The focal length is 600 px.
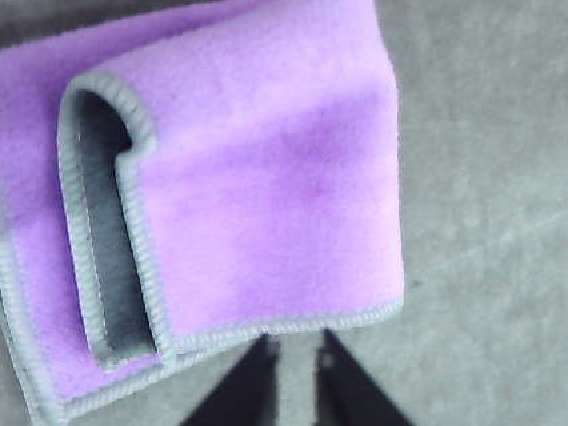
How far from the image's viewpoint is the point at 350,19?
0.610 ft

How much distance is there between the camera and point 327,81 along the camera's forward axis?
0.184 meters

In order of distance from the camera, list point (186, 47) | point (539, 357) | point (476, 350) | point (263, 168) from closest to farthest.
point (186, 47) → point (263, 168) → point (476, 350) → point (539, 357)

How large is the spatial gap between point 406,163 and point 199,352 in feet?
0.364

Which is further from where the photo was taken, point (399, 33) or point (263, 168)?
point (399, 33)

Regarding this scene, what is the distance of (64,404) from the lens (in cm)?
18.1

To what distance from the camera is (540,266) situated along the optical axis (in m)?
0.294

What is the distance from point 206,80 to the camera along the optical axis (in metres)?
0.153

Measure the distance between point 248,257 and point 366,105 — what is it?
0.062m

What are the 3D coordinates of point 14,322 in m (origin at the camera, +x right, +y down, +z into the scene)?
(-0.075, 0.031, 0.172)

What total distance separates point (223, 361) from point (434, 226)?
0.346 ft

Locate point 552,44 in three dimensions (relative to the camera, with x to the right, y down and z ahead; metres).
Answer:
(0.122, -0.077, 0.273)

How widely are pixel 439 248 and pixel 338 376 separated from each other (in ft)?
0.551

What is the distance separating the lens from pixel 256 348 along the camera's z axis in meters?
0.117

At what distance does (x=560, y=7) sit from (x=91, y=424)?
0.848 ft

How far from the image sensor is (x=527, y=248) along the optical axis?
0.287 metres

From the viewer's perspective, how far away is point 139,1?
0.188 meters

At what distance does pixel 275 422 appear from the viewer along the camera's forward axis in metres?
0.105

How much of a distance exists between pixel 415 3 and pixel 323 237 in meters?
0.104

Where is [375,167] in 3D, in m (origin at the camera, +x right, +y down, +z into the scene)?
(0.030, -0.015, 0.200)

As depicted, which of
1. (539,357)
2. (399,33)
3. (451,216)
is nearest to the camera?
(399,33)

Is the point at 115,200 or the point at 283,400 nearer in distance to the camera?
the point at 115,200

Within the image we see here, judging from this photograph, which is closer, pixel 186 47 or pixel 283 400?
pixel 186 47
